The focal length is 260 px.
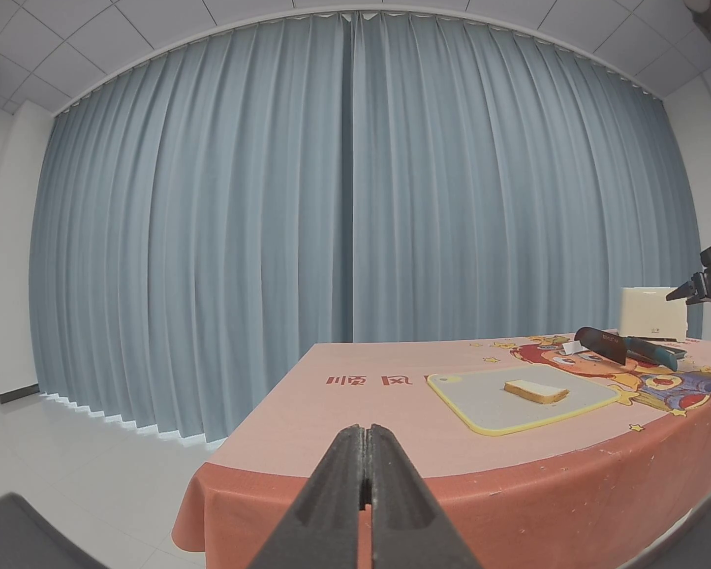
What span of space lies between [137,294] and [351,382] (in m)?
1.607

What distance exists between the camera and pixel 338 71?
1.266 meters

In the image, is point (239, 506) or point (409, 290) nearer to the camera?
point (239, 506)

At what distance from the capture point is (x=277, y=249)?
1.268 m

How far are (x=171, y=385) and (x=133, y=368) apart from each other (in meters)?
0.347

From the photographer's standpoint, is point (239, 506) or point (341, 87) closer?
point (239, 506)

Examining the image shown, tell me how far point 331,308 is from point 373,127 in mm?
989

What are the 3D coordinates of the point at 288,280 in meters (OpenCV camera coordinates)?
(-0.331, -0.020, 1.251)

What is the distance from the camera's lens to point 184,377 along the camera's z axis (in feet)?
4.170

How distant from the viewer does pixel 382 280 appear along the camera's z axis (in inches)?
48.87

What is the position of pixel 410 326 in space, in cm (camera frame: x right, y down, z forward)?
(27.5, 20.7, 125.2)

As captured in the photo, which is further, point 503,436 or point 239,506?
point 503,436

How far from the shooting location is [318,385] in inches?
15.53

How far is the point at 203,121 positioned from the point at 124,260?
1002mm

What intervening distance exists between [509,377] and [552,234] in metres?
1.299

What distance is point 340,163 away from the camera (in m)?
1.248

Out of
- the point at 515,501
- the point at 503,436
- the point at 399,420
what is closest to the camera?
the point at 515,501

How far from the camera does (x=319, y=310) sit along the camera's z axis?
1.238 meters

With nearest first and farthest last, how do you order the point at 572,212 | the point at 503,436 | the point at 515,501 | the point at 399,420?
the point at 515,501, the point at 503,436, the point at 399,420, the point at 572,212

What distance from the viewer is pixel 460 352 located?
587 millimetres

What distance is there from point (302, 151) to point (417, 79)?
837mm

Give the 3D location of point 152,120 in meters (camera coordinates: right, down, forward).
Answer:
(-1.389, -1.151, 1.313)

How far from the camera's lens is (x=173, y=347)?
1.271 m
